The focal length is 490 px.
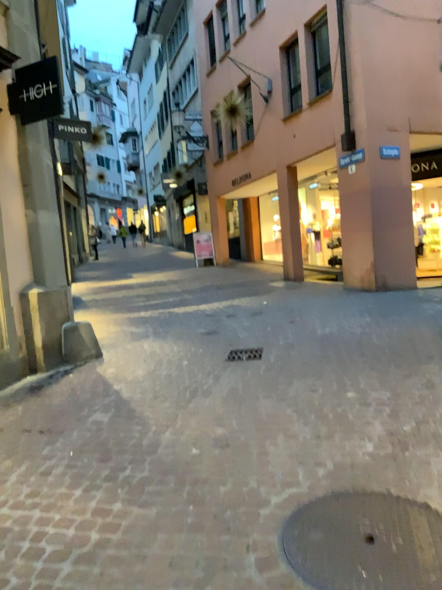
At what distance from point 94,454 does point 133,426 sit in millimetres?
400

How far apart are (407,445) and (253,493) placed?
0.92 meters

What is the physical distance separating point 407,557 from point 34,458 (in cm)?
213

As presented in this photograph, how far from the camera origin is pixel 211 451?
2855 mm

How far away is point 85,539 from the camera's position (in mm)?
2135

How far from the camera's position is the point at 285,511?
2193 millimetres

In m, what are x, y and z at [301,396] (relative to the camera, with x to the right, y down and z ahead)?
(0.59, 0.79, 3.59)

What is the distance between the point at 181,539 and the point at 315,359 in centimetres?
257

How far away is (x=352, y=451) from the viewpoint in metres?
2.67

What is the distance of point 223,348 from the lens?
489 cm

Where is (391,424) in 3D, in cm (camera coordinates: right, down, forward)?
(102, 81, 294)

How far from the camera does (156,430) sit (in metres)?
3.21

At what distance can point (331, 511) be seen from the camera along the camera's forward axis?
215 cm

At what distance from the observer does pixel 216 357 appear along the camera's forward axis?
181 inches

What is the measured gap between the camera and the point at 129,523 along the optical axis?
2.23 m

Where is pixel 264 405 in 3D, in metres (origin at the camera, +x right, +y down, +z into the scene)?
(0.31, 0.82, 3.46)

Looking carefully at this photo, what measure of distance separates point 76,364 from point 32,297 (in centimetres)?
80
